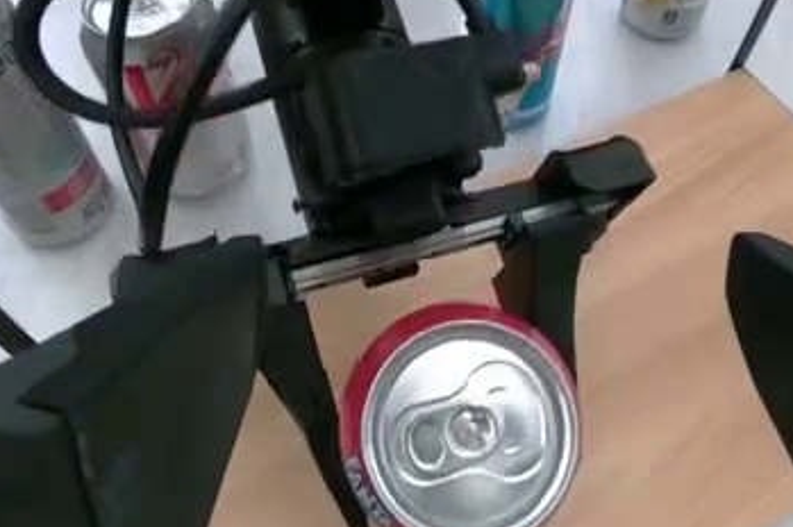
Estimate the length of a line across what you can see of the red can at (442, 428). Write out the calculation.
Actual size ≈ 6.0 cm
Opposite edges: (344, 428), (578, 428)
Apparent size = 578 - 344 = 234 px
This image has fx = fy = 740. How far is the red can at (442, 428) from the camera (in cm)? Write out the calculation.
Depth = focal length · actual size / apparent size = 740 · 6.0 / 234 = 19.0 cm
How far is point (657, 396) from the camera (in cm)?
31.4
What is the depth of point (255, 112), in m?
0.456
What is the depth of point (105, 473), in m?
0.064
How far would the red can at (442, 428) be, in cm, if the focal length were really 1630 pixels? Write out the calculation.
Depth = focal length · actual size / apparent size = 1630 · 6.0 / 234 = 41.8 cm
